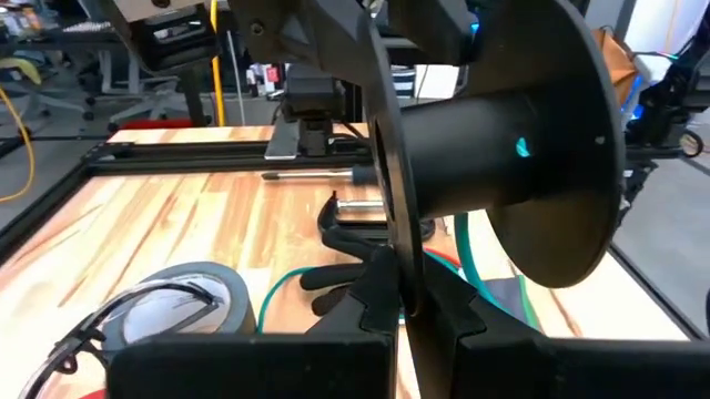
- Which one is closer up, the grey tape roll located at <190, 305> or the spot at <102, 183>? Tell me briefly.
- the grey tape roll located at <190, 305>
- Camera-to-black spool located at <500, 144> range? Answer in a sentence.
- That's 92 mm.
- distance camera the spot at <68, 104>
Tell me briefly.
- 2779 mm or so.
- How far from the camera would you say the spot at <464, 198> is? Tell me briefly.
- Estimated at 97 mm.
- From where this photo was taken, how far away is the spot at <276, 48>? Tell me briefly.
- Roughly 148 mm from the viewpoint.
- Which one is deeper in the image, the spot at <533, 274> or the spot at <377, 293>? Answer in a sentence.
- The spot at <533, 274> is further.
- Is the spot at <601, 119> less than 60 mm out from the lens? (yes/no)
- no
